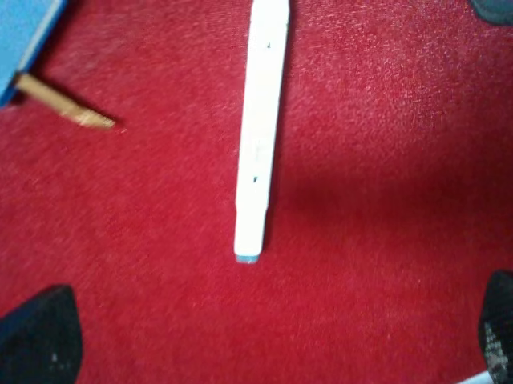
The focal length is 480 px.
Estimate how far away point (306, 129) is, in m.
0.239
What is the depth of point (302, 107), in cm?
23.6
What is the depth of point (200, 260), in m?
0.256
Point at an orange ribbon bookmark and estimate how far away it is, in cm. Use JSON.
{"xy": [68, 108], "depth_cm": 22.0}
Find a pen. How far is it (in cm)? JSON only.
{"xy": [258, 129], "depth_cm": 23.1}
